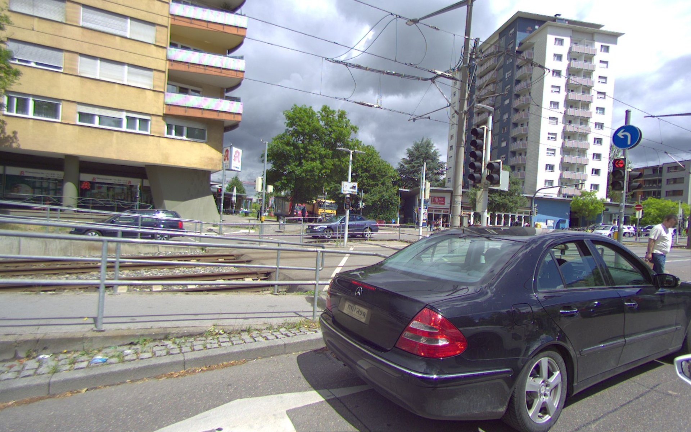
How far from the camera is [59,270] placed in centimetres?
852

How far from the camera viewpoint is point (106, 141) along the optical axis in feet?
71.1

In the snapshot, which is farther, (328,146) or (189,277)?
(328,146)

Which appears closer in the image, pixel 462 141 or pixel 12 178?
pixel 462 141

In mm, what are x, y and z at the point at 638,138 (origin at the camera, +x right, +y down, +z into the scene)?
(7377, -1956, 9012)

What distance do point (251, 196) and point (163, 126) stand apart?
72.9 ft

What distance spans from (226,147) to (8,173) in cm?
1357

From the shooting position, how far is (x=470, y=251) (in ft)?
14.4

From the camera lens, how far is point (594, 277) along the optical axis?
3175mm

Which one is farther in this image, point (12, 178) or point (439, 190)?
point (439, 190)

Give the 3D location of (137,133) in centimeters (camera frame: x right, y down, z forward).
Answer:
(-1330, -516, 2236)

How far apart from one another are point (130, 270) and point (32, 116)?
1822 cm

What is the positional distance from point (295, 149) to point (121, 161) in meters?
12.9

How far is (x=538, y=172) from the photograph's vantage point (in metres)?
64.8

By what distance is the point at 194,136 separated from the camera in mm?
29596

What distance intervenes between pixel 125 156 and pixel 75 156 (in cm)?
289

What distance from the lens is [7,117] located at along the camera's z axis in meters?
19.5

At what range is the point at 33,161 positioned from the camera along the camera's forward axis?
22840 millimetres

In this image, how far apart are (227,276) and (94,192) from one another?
22.5 m

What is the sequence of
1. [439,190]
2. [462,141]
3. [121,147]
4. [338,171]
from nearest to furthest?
[462,141] < [121,147] < [338,171] < [439,190]

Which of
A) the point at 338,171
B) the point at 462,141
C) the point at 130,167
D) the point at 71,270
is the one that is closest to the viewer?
the point at 71,270

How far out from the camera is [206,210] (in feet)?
81.1

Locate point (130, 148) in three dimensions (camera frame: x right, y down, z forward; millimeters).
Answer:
(-13622, -4221, 22222)
